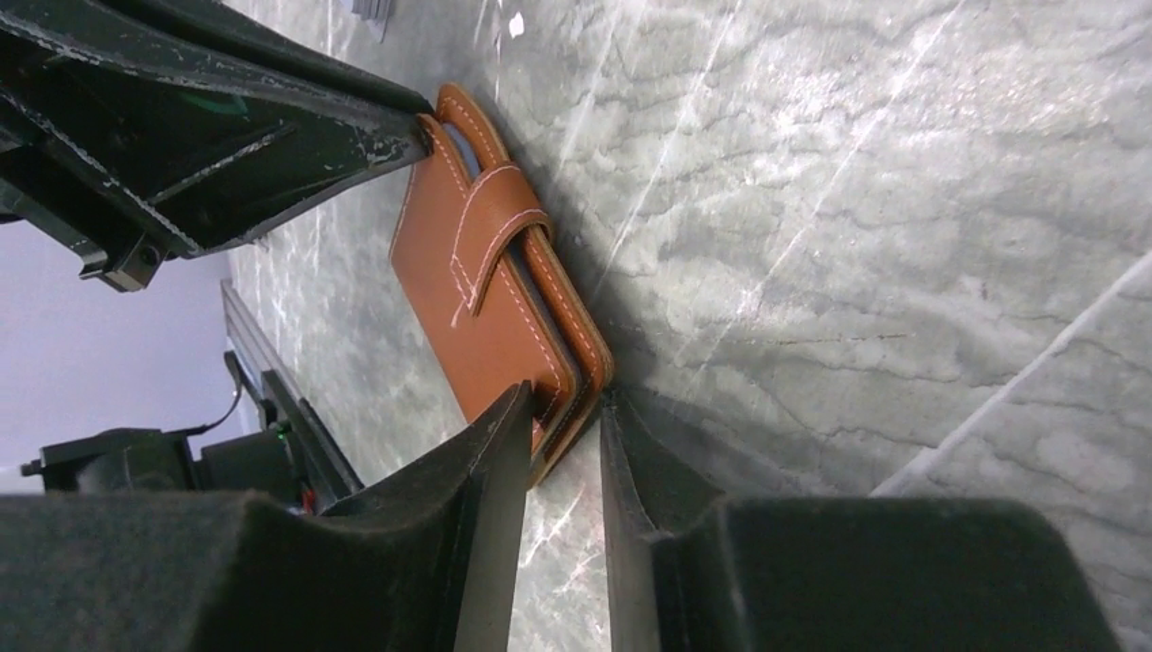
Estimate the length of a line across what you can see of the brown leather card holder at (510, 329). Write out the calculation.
Physical size ≈ 9.6 cm
Edges: (429, 156), (569, 448)
Apparent size = √((569 - 429)² + (448 - 156)²) = 324 px
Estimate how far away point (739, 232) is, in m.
0.115
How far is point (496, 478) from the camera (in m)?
0.086
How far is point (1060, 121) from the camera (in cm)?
7.4
